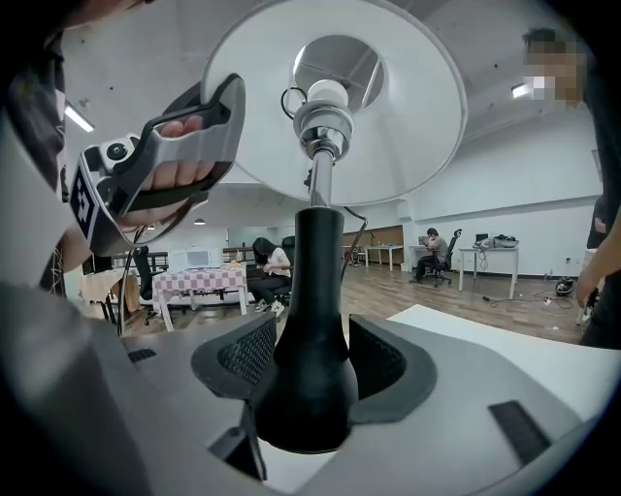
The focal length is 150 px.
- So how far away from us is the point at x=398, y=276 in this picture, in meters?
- 3.456 meters or so.
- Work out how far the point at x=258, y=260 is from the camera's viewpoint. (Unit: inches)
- About 77.3 inches from the camera.
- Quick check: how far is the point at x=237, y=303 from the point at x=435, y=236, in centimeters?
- They're about 400.9 centimeters apart.
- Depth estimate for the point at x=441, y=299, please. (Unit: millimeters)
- It's about 1740 millimeters away.
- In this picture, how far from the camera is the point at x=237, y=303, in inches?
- Maybe 88.7 inches.
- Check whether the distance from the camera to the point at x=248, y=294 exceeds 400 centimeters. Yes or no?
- no
